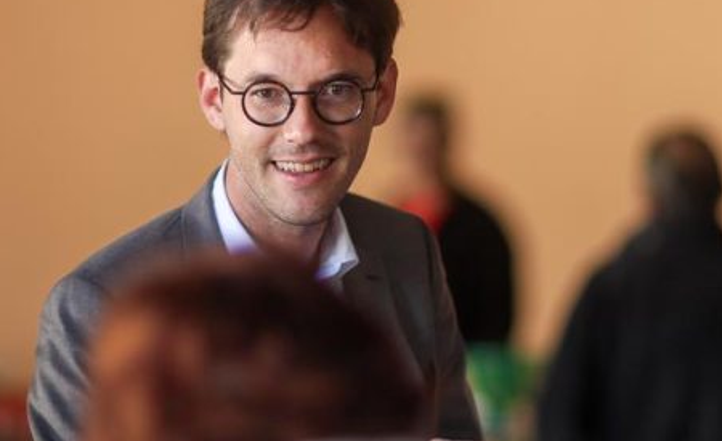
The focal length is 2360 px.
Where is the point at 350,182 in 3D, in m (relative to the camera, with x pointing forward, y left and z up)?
(2.18, 0.01, 0.04)

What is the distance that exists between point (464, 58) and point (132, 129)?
1.89 m

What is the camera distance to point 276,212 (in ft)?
7.09

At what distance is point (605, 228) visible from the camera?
8.03 meters

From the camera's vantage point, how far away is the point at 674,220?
208 inches

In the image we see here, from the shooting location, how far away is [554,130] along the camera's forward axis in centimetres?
815

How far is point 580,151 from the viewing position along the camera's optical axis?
807 centimetres

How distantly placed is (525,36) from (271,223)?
20.1 feet

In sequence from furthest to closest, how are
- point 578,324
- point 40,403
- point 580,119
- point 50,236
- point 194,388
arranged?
point 50,236
point 580,119
point 578,324
point 40,403
point 194,388

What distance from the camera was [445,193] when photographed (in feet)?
19.9

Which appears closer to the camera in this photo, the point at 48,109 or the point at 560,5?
the point at 560,5

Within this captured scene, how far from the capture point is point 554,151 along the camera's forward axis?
26.7 ft

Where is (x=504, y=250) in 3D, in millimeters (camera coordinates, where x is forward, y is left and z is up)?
(5996, -362, -77)

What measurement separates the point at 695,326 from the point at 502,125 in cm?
312

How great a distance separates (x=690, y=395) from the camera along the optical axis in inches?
206

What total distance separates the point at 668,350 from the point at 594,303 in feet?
0.69

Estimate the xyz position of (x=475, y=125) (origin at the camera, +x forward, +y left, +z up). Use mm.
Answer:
(8395, -404, 334)

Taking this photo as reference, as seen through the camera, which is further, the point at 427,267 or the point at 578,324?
the point at 578,324

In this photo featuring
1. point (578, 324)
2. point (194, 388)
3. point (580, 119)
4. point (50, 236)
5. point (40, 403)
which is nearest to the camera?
point (194, 388)

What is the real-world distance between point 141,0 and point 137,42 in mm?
175

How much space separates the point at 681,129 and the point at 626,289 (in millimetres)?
470

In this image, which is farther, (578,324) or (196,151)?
(196,151)

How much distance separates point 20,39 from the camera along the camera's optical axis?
10397 mm
